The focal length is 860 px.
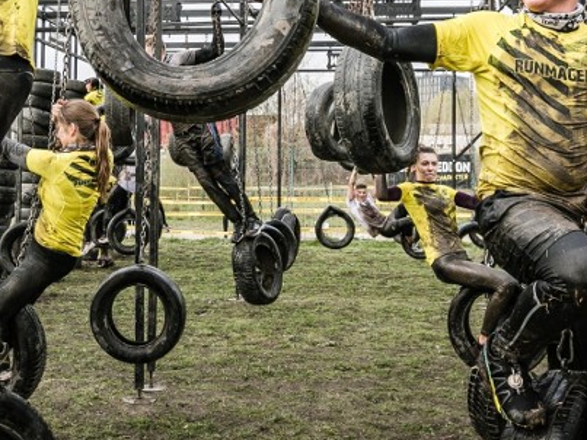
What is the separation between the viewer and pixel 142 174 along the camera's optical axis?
6.11 m

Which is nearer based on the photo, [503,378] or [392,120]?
[503,378]

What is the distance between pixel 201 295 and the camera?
36.7ft

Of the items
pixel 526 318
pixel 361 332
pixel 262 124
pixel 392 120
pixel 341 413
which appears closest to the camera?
pixel 526 318

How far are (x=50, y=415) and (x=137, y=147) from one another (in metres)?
1.91

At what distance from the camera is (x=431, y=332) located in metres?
8.92

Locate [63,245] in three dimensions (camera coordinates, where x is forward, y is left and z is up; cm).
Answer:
(500, 136, -15)

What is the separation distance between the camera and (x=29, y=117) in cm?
1235

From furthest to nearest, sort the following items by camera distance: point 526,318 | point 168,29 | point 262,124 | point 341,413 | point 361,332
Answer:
1. point 262,124
2. point 168,29
3. point 361,332
4. point 341,413
5. point 526,318

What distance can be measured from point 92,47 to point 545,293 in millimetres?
1786

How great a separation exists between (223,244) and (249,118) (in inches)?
255

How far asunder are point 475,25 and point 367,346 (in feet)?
17.1

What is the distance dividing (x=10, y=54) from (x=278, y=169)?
1166 centimetres

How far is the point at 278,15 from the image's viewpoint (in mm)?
2840

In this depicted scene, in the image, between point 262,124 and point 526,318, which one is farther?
point 262,124

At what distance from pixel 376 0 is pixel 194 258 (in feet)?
18.0

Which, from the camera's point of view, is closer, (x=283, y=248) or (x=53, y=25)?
(x=283, y=248)

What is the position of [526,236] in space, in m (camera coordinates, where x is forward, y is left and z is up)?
(3.19, -0.84, -0.06)

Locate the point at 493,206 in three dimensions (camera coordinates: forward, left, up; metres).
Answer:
(3.37, -0.77, 0.06)

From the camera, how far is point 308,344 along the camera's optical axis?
828 centimetres

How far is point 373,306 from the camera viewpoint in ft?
34.7

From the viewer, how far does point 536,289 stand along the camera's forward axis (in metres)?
3.05

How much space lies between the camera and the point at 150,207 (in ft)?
21.3
